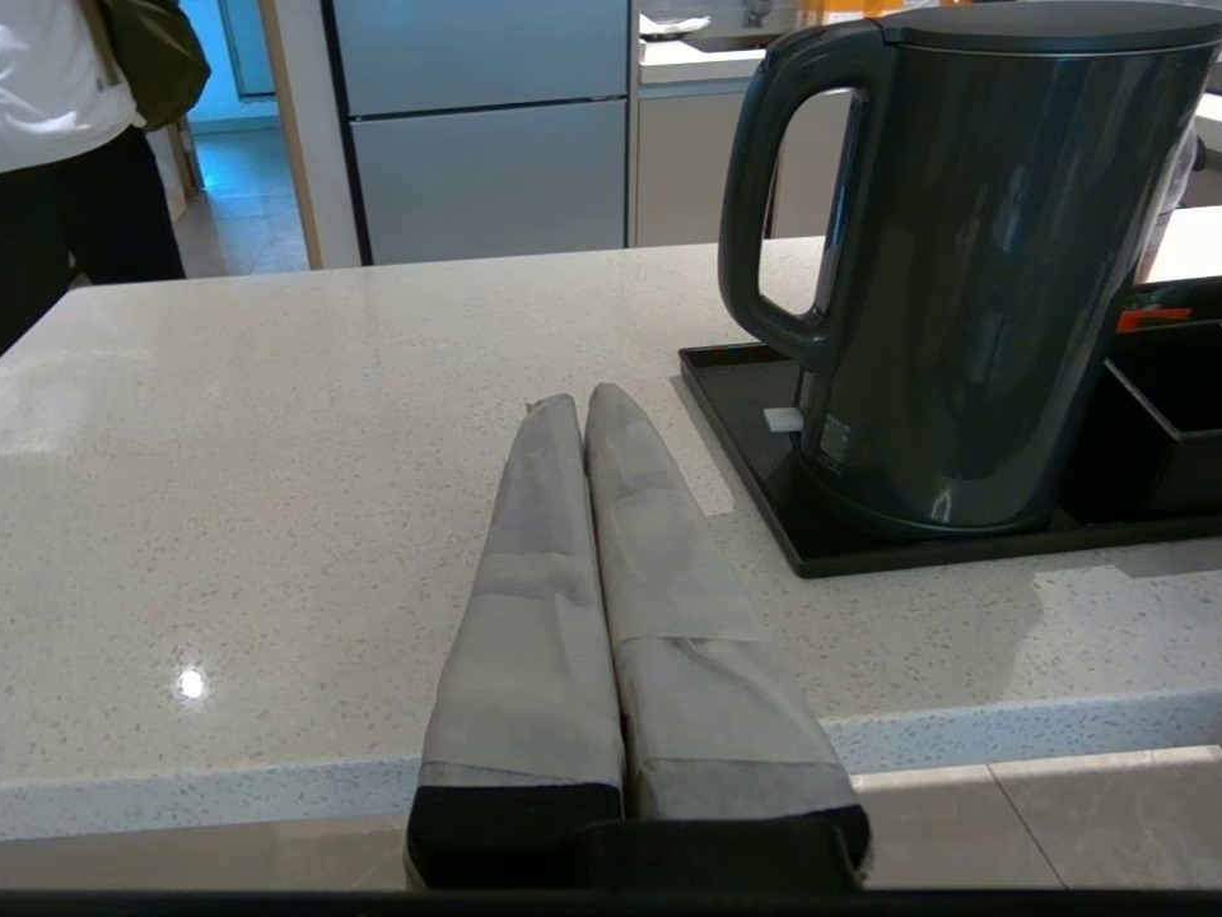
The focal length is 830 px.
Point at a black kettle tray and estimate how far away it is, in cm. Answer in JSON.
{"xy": [738, 373], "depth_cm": 61.3}
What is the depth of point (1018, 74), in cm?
31.8
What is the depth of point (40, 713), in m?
0.380
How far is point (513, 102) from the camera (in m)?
1.944
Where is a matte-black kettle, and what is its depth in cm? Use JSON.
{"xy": [1021, 112], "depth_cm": 32.5}
